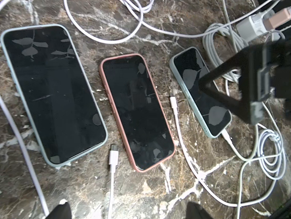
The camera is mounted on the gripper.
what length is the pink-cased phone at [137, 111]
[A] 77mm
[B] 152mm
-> B
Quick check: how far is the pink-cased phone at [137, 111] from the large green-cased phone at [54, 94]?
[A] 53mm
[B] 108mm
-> B
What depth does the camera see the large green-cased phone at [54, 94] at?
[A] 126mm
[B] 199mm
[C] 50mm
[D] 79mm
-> B
